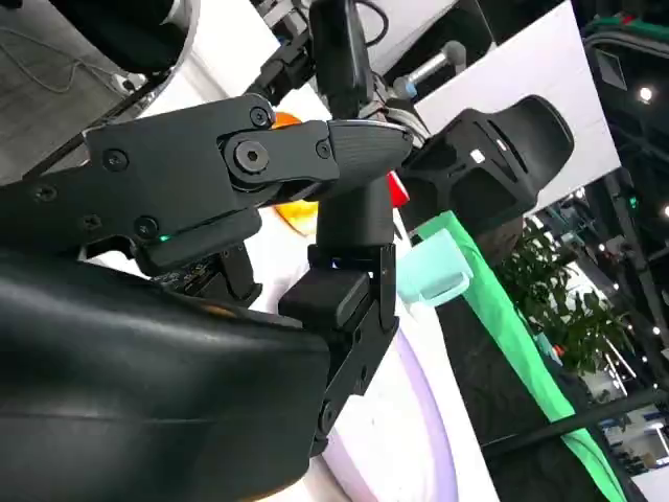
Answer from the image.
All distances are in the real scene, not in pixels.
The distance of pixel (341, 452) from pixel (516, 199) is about 1069 millimetres.
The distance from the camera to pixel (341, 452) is 229 millimetres.
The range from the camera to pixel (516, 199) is 1137 millimetres.
